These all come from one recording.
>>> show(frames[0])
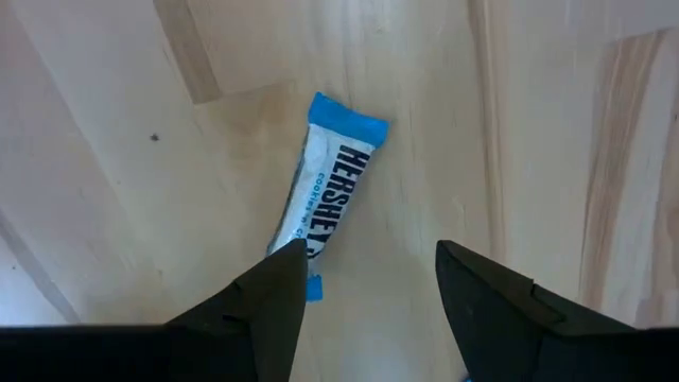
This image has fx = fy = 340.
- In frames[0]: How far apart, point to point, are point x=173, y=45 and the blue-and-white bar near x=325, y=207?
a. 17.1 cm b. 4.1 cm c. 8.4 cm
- c.
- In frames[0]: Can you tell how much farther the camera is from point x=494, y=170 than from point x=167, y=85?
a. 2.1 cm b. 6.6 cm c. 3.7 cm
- c.
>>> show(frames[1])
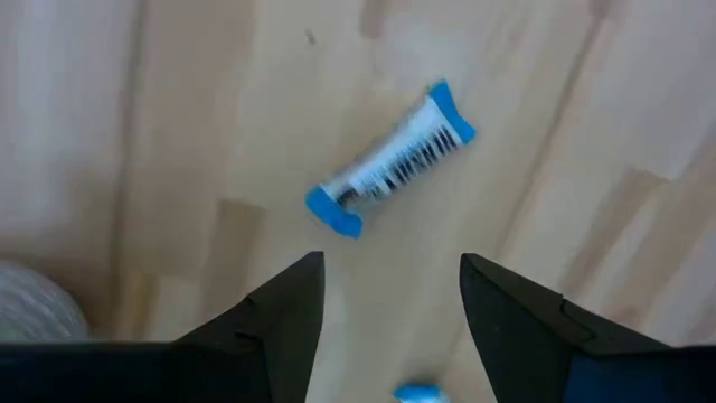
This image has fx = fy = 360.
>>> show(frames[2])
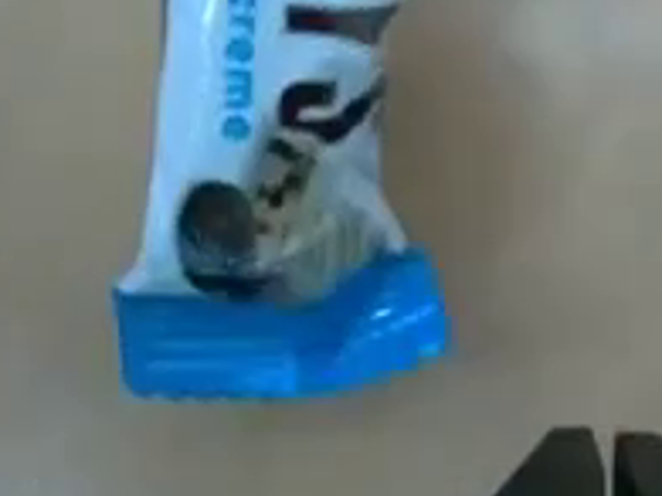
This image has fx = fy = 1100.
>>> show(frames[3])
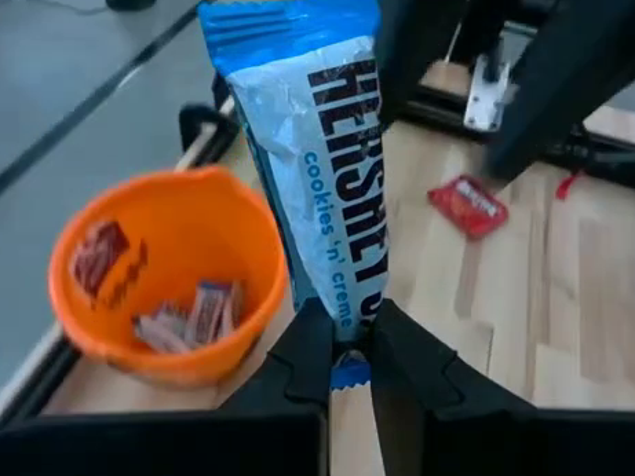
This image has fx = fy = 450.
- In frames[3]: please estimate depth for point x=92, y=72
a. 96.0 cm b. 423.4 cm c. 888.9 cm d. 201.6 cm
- d.
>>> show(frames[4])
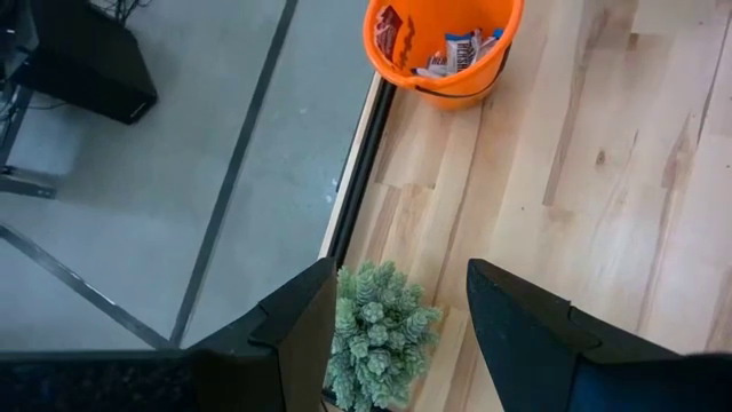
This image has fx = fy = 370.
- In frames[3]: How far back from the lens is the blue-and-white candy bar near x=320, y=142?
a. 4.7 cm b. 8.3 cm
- b.
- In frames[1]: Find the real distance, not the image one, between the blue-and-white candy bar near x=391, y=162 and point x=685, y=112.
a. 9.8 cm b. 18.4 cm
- b.
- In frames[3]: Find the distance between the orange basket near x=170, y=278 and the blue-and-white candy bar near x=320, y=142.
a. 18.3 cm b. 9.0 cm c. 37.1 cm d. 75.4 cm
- c.
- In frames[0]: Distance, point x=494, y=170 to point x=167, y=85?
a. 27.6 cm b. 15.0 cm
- b.
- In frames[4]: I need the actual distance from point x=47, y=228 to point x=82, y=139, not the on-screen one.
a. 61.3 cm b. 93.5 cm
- a.
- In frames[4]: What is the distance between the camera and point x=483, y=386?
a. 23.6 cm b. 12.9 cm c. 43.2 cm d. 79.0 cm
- c.
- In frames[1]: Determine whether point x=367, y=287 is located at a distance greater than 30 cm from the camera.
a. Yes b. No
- b.
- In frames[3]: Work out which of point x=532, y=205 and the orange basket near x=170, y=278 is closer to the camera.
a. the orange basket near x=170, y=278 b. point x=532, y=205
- a.
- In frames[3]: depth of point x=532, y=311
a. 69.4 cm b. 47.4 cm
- b.
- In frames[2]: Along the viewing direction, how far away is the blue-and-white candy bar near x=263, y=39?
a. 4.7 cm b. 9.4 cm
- b.
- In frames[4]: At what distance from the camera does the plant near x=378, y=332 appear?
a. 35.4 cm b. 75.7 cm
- a.
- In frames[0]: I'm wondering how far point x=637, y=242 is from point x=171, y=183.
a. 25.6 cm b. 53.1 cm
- a.
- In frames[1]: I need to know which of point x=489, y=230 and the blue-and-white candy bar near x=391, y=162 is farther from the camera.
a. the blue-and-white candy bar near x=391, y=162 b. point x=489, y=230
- b.
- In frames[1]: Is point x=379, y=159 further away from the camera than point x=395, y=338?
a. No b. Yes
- a.
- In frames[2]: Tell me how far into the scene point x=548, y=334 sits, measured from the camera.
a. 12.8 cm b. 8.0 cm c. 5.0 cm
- a.
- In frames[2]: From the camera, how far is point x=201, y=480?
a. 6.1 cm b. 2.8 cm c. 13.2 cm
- c.
